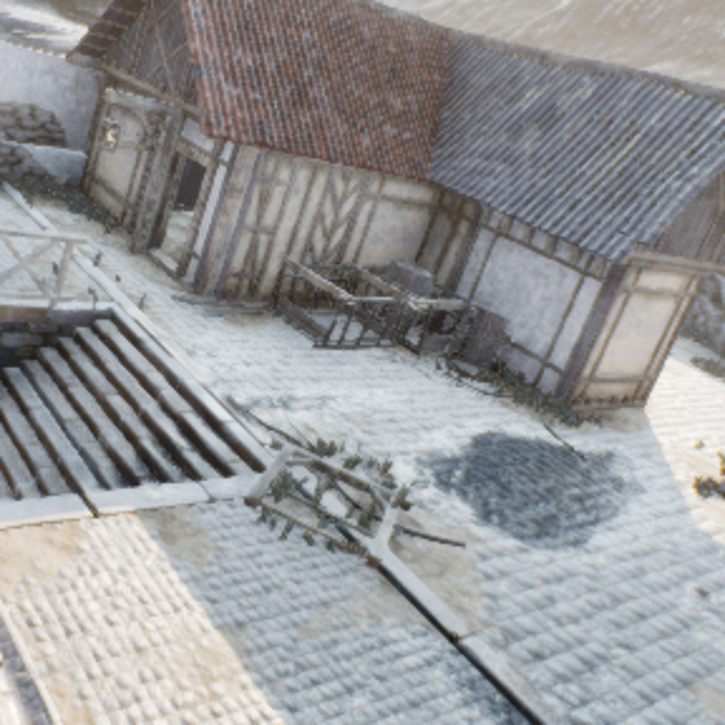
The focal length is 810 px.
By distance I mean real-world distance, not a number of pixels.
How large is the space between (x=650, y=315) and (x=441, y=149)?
501cm

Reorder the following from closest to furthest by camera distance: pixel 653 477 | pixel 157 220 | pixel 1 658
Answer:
pixel 1 658 → pixel 653 477 → pixel 157 220

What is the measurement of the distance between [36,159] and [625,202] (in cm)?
1183

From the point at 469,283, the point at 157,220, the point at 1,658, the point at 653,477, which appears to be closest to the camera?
the point at 1,658

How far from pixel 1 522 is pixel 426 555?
454 centimetres

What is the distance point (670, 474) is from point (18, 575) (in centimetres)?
1110

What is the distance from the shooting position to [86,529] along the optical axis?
7.44 metres

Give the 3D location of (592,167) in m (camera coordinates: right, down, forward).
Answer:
(4.04, -3.60, 15.01)

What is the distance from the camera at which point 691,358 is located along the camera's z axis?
23563mm

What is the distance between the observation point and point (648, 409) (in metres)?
17.6

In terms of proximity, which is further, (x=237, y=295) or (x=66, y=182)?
(x=66, y=182)

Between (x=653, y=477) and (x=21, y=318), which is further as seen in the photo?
(x=653, y=477)

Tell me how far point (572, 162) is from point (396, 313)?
428 centimetres

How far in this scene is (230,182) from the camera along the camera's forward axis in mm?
13455

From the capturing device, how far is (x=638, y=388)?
17.1 metres

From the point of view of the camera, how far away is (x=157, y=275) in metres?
14.5

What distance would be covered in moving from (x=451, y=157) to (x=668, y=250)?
4.27m

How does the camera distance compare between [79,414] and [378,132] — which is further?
[378,132]

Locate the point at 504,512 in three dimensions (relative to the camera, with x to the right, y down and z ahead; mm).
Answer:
(1708, 1807, 10990)

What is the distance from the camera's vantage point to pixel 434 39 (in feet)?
59.8

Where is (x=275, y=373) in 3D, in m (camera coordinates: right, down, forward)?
(-1.36, 0.12, 12.32)

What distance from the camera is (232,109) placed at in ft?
42.1

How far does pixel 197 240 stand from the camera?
14.1 metres
